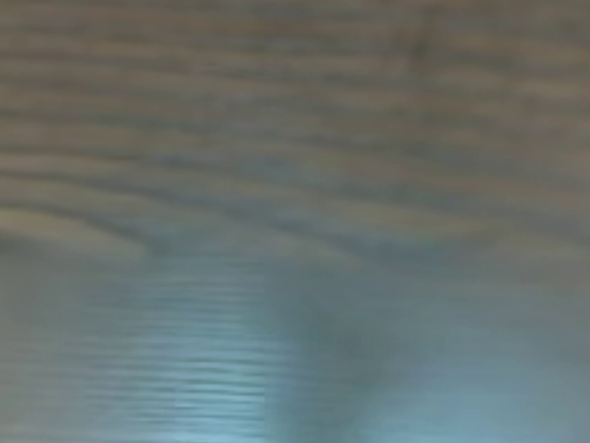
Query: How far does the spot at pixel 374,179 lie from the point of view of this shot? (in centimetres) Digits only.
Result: 31.6
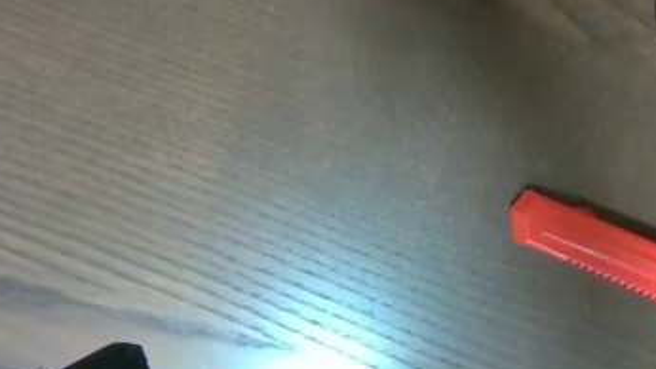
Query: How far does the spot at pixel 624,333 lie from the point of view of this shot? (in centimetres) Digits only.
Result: 27.9
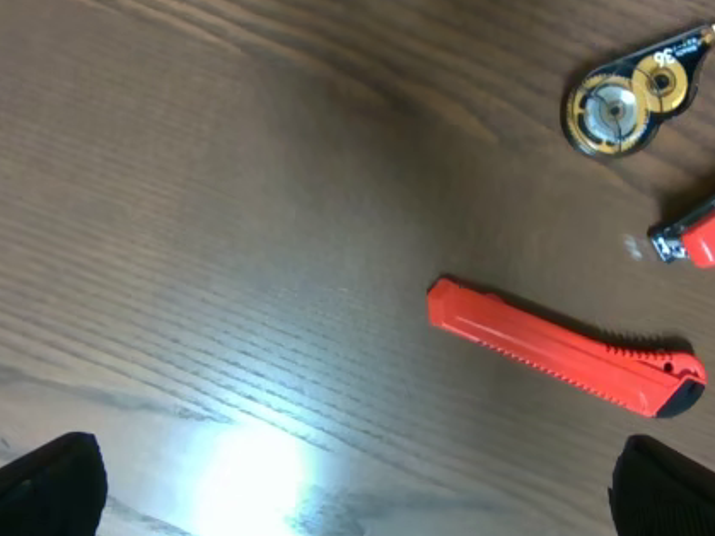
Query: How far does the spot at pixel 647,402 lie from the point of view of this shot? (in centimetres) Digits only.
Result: 28.1
